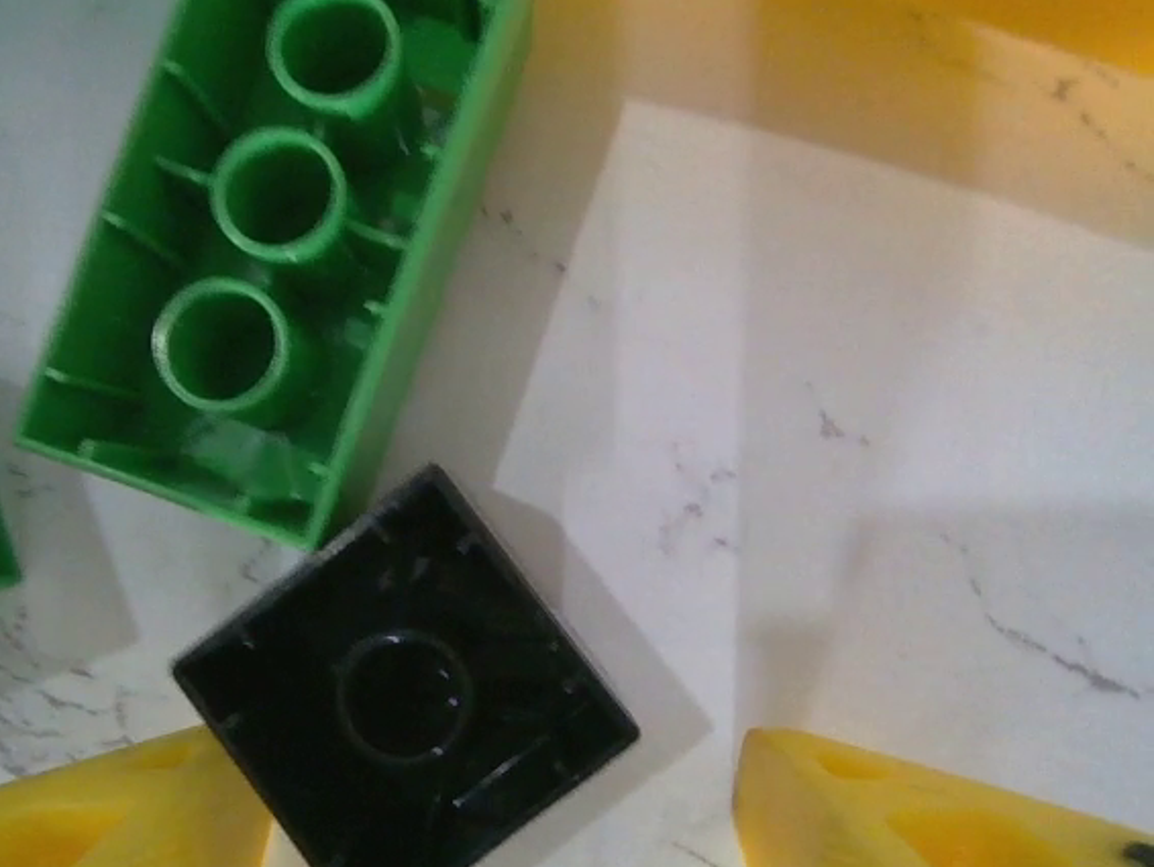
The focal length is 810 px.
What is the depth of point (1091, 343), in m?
0.10
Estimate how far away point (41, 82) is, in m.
0.10
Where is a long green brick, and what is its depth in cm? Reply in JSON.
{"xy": [278, 225], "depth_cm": 9.1}
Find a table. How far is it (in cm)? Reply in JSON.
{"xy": [828, 368], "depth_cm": 9.7}
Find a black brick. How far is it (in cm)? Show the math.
Pixel: (404, 725)
Edges: (267, 804), (540, 597)
Apparent span = √((540 - 267)² + (804 - 597)²) = 343 px
Real span ≈ 3.3 cm
Distance from the camera = focal length × real span / apparent span = 810 × 3.3 / 343 = 7.8 cm
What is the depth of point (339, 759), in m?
0.08
